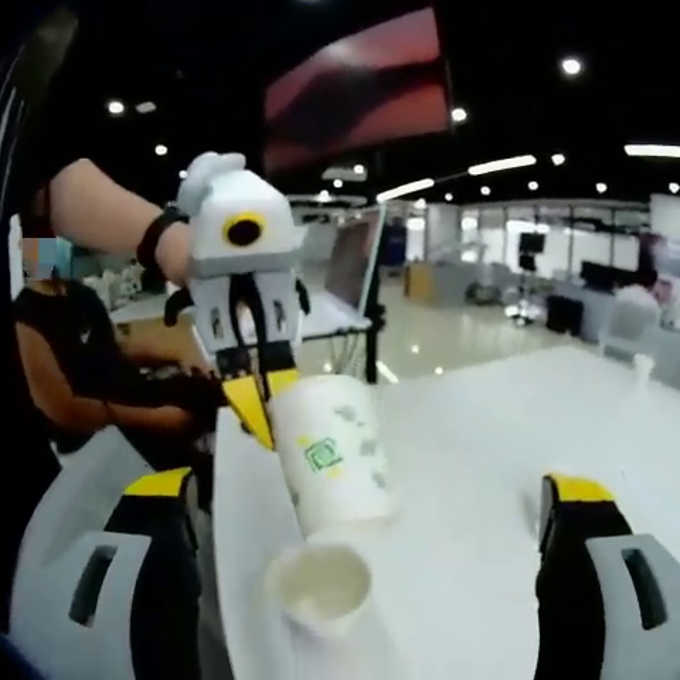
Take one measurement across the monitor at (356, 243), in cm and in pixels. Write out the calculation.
True size ~ 22.1 cm
Edges: (343, 302), (365, 209)
Size in the image = sqrt((365 - 343)**2 + (302 - 209)**2) = 96 px
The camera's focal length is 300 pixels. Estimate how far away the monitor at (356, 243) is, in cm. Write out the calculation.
Distance = focal length * true size / size in the image = 300 * 22.1 / 96 = 69.1 cm
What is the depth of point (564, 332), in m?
3.71
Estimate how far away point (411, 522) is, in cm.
32.1
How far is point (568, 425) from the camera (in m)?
0.49
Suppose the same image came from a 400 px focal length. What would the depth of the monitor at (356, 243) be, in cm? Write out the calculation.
Distance = focal length * true size / size in the image = 400 * 22.1 / 96 = 92.1 cm
